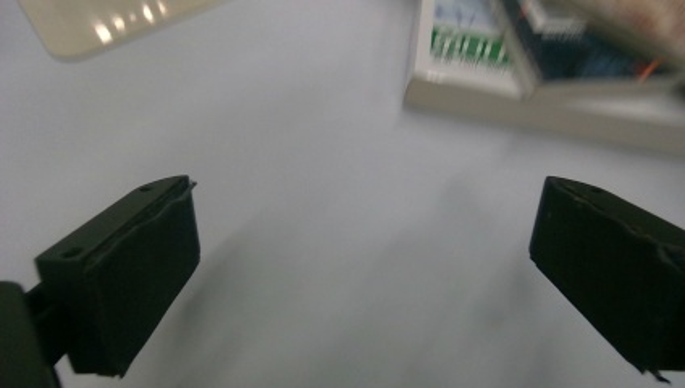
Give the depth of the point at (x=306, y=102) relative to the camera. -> Depth: 13.7 centimeters.
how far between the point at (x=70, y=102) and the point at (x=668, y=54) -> roughly 21.4 centimeters
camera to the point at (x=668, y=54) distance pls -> About 11.8 centimeters.
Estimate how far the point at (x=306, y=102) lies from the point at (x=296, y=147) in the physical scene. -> Close to 2.1 centimeters.
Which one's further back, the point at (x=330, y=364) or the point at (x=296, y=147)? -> The point at (x=296, y=147), by depth.
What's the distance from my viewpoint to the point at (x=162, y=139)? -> Roughly 12.6 centimeters from the viewpoint.
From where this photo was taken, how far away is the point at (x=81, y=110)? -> Looks like 12.9 centimeters.
